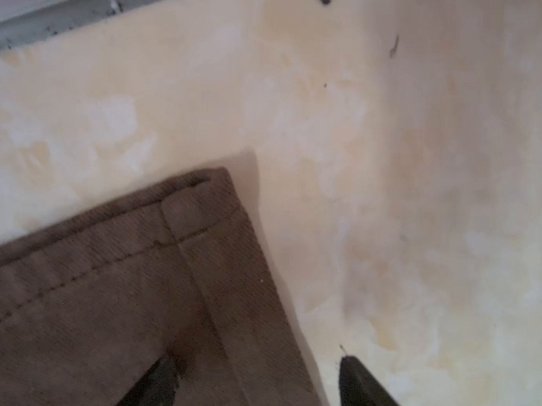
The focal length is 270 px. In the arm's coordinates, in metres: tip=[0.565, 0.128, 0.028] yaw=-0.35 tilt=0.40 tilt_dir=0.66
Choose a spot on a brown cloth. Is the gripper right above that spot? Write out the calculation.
Brown cloth: at (17, 343)
Going straight down, the gripper lands at: (250, 355)
Error right in the picture ≈ -0.080 m
Error up in the picture ≈ 0.012 m
Picture right, in the arm's axes = (cos(yaw), sin(yaw)) = (cos(-0.35), sin(-0.35)) = (0.939, -0.343)
Picture up, in the arm's axes = (-sin(yaw), cos(yaw)) = (0.343, 0.939)
Move = error right × picture right + error up × picture up = -0.080 × (0.939, -0.343) + 0.012 × (0.343, 0.939) = (-0.071, 0.039) m
New position = tip + move = (0.565, 0.128) + (-0.071, 0.039) = (0.494, 0.167) m
Length of the move = √((-0.071)² + 0.039²) = 0.081 m
Lined up (within 0.02 m)? 0.081 ≥ 0.02, so no
